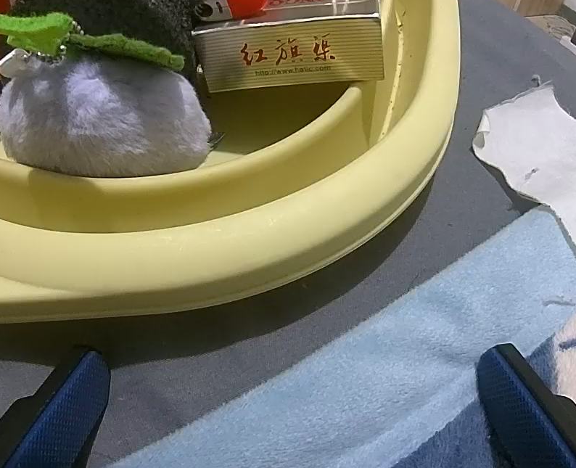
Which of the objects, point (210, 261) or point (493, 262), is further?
point (493, 262)

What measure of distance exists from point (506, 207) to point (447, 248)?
35 millimetres

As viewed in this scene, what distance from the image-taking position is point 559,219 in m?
0.143

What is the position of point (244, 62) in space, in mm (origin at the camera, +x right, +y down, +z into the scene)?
(-15, -56, 140)

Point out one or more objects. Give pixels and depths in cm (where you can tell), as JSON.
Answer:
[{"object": "pale yellow basin", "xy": [144, 233]}, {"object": "grey-and-purple plush toy", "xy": [107, 88]}, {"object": "white cloth", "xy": [571, 169], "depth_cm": 15.9}]

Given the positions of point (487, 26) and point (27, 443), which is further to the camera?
point (487, 26)

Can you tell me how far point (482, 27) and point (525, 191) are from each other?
13.6 centimetres

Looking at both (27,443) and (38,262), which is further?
(38,262)

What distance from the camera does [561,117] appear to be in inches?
6.98

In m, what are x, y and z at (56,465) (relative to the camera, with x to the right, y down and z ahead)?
(-0.051, 0.051, 0.080)

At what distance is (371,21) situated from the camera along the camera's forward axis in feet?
0.419

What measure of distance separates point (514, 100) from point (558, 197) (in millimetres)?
60

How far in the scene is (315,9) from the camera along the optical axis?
13.2 cm

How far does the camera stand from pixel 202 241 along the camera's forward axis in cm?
10.3

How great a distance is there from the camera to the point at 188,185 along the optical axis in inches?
4.57

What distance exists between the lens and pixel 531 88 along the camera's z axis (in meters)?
0.197

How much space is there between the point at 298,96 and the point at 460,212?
7.5 cm

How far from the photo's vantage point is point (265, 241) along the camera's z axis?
0.347ft
